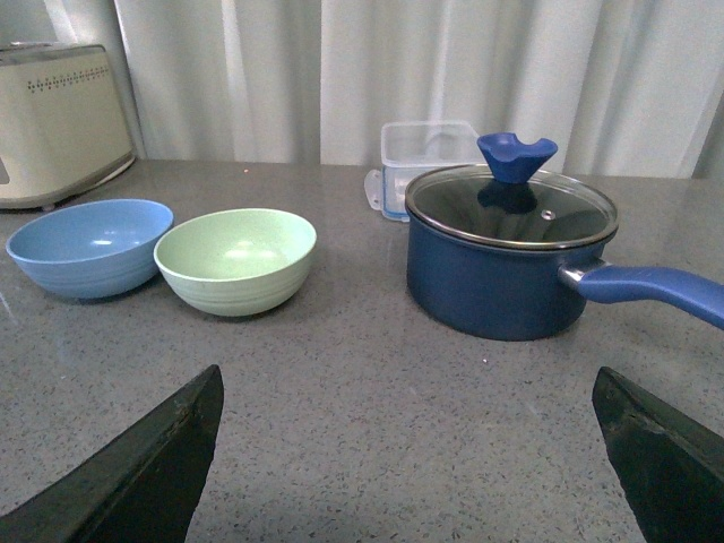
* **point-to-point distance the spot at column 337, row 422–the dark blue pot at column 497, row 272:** 15 cm
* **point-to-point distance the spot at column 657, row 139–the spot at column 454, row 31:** 36 cm
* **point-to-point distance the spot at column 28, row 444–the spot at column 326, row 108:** 59 cm
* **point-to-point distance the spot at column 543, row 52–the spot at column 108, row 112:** 66 cm
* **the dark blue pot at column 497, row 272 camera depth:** 32 cm
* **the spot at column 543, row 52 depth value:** 63 cm
